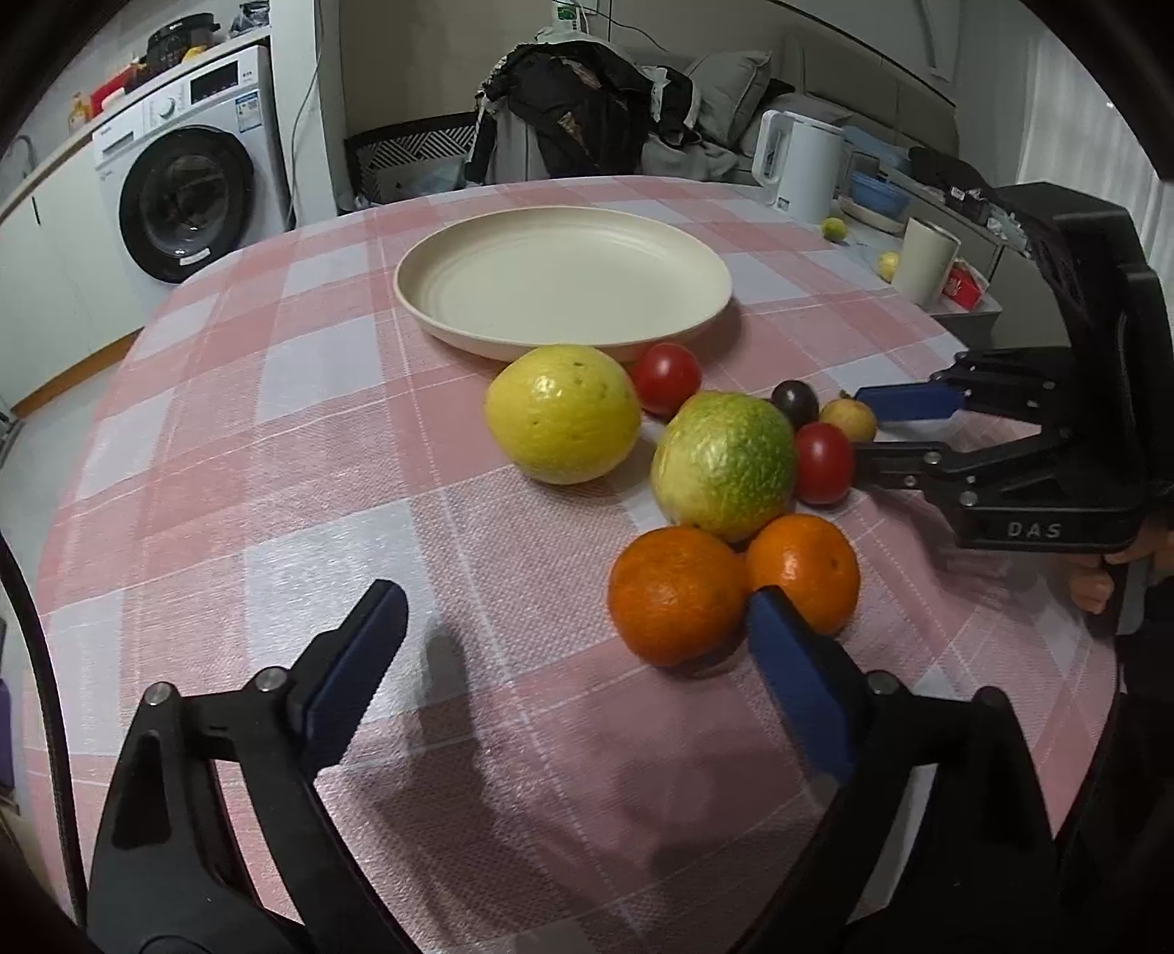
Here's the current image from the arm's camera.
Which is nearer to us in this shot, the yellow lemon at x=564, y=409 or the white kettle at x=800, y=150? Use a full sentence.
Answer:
Between the yellow lemon at x=564, y=409 and the white kettle at x=800, y=150, the lens is nearest to the yellow lemon.
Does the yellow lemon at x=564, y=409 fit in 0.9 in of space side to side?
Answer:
No
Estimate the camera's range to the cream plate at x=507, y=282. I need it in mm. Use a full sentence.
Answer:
In this image, the depth of the cream plate at x=507, y=282 is roughly 264 mm.
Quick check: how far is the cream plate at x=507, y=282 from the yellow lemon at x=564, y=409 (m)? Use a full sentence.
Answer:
As the crow flies, the cream plate at x=507, y=282 to the yellow lemon at x=564, y=409 is 0.164 m.
